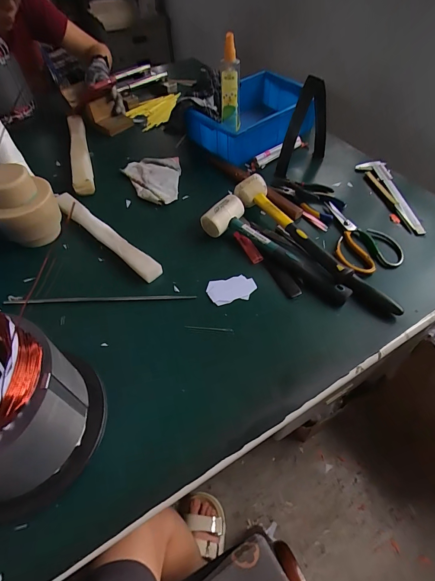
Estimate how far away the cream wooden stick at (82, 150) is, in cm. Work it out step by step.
Opposite edges: (75, 115), (85, 196)
Actual span ≈ 19.6 cm
Span in the image = √((85 − 75)² + (196 − 115)²) = 82 px
Focal length ≈ 320 px
Distance = focal length × actual span / span in the image = 320 × 19.6 / 82 = 76.5 cm
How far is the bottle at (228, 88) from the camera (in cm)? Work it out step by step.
Opposite edges: (230, 31), (230, 129)
Actual span ≈ 20.3 cm
Span in the image = 129 − 31 = 98 px
Distance = focal length × actual span / span in the image = 320 × 20.3 / 98 = 66.3 cm
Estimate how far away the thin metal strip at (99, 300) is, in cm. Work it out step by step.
Opposite edges: (4, 301), (195, 298)
Actual span ≈ 30.6 cm
Span in the image = √((195 − 4)² + (301 − 298)²) = 191 px
Distance = focal length × actual span / span in the image = 320 × 30.6 / 191 = 51.3 cm
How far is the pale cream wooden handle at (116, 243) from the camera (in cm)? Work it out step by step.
Opposite edges: (57, 194), (158, 277)
Actual span ≈ 24.0 cm
Span in the image = √((158 − 57)² + (277 − 194)²) = 131 px
Distance = focal length × actual span / span in the image = 320 × 24.0 / 131 = 58.6 cm
